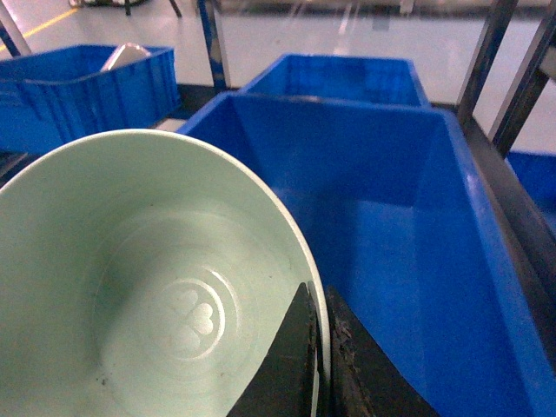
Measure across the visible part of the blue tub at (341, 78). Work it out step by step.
Physical size ≈ 33.0 cm
Opposite edges: (263, 73), (419, 83)
Size in pixels = √((419 - 263)² + (83 - 73)²) = 156 px
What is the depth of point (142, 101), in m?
0.88
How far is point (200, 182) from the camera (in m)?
0.11
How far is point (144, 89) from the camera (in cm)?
88.4
